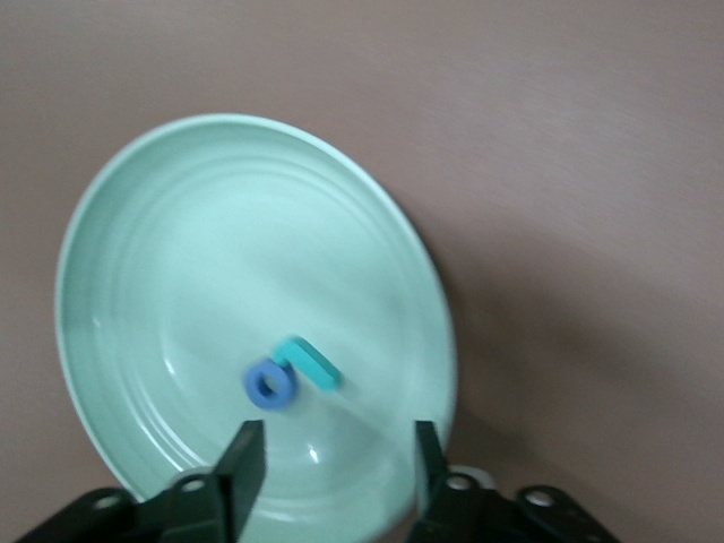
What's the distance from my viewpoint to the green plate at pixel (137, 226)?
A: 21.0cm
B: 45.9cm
A: 21.0cm
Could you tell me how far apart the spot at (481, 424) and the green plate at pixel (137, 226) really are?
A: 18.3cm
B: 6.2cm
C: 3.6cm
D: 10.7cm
A: 18.3cm
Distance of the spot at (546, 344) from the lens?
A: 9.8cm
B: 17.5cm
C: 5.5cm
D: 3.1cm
B: 17.5cm
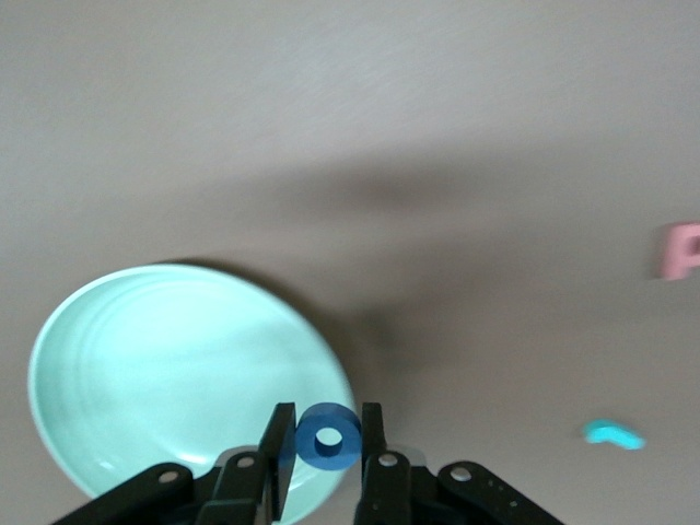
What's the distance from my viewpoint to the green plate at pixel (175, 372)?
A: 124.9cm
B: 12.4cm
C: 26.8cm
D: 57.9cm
C: 26.8cm
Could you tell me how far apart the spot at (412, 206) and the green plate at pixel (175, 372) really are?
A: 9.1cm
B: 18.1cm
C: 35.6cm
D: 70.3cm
B: 18.1cm
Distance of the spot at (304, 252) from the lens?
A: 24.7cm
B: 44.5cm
A: 24.7cm
